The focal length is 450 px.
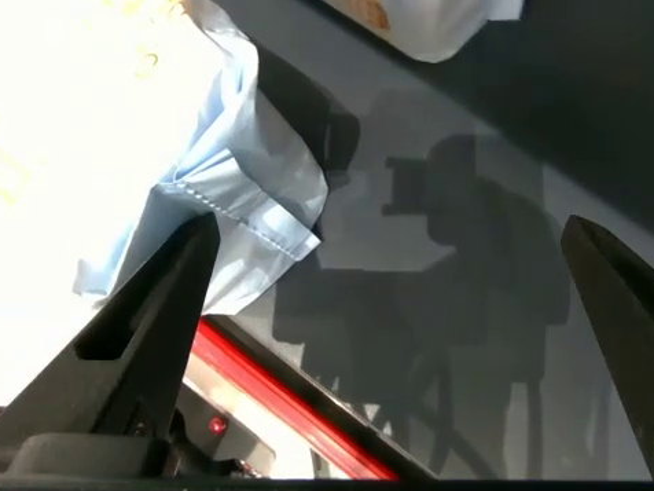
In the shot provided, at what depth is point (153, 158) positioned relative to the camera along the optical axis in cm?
9.2

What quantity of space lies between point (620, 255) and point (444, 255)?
0.088 metres

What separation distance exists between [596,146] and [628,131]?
0.60 inches

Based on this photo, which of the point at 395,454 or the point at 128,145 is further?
the point at 395,454

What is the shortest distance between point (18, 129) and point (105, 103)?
21 mm

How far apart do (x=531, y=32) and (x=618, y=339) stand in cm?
15.8

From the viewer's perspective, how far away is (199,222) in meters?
0.111

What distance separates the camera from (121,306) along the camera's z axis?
0.089 m

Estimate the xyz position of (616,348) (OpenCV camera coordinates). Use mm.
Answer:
(63, 22, 94)

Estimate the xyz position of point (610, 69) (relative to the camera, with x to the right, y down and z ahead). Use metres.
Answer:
(0.124, -0.077, 0.189)

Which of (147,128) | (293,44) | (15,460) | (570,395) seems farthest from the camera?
(293,44)

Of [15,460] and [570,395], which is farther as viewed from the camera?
[570,395]

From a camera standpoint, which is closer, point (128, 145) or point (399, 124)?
point (128, 145)

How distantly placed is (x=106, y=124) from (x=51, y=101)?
1.5 centimetres

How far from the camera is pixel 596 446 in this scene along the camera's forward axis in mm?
165

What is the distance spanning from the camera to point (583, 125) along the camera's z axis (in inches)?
7.35

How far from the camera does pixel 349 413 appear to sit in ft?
0.583

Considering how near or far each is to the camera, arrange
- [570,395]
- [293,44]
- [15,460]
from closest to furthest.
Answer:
[15,460] < [570,395] < [293,44]

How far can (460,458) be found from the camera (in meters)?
0.169

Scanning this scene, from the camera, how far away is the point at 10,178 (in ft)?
0.327

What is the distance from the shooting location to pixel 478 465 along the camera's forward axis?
0.552 ft

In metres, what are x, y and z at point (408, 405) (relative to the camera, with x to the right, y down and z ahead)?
(0.032, 0.063, 0.175)

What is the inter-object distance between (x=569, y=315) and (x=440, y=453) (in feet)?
0.243
